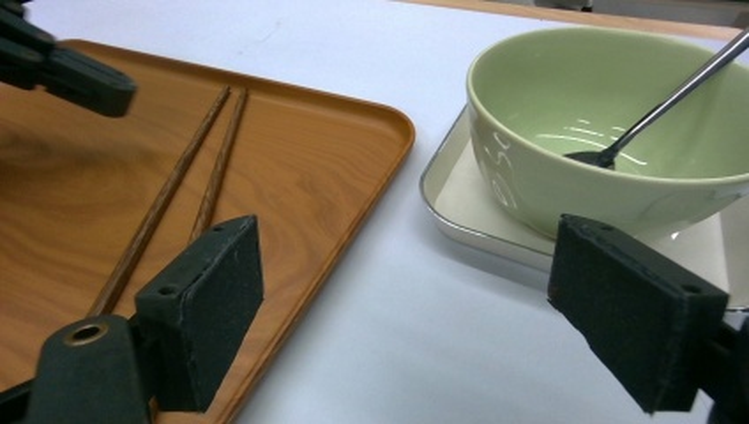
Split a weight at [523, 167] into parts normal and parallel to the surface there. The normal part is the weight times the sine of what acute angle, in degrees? 12°
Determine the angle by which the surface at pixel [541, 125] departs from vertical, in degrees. 34°
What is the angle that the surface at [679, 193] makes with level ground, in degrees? 82°
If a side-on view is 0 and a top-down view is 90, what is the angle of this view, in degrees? 47°
